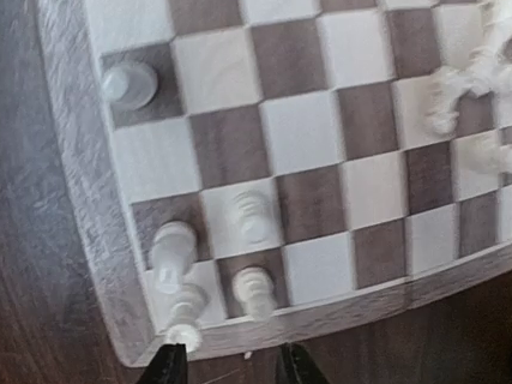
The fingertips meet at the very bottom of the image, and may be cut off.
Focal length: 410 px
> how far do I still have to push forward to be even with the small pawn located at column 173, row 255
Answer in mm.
Roughly 45mm.
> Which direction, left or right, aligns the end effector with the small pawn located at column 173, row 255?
From what I can see, left.
